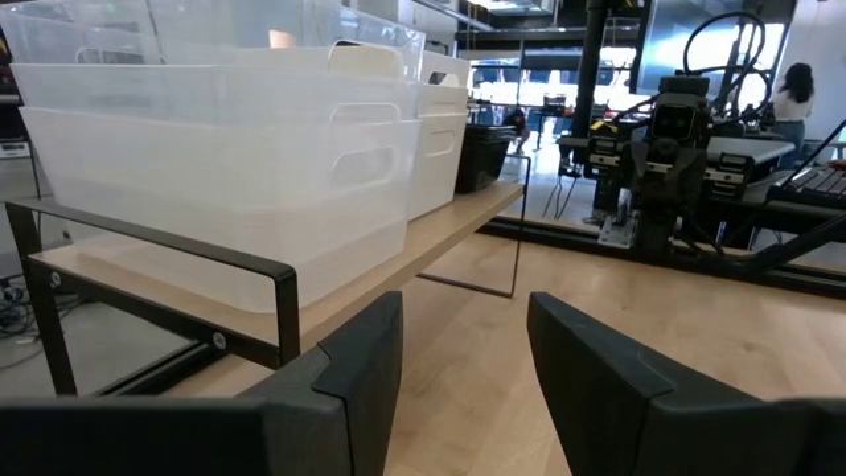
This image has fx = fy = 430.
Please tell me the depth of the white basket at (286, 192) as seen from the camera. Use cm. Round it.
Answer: The camera sees the white basket at (286, 192) at a depth of 17 cm.
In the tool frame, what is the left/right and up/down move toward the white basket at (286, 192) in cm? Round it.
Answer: You point straight at the white basket at (286, 192) after moving 7 cm left and 2 cm up.
